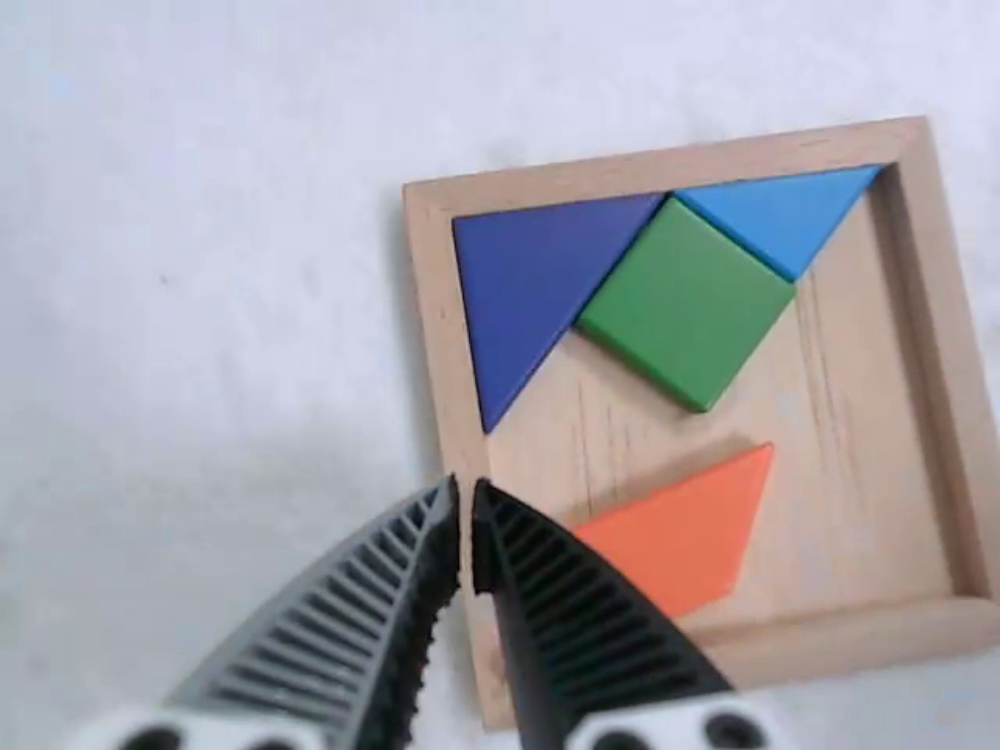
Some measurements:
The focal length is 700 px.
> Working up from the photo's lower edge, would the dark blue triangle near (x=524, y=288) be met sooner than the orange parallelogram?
no
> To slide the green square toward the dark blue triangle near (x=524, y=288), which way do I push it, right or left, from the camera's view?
left
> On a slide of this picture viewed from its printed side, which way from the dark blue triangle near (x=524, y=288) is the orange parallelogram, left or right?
right
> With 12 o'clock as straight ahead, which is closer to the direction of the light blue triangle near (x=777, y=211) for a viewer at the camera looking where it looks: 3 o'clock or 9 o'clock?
3 o'clock
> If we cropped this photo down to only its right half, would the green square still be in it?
yes
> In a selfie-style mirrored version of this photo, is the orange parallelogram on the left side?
yes
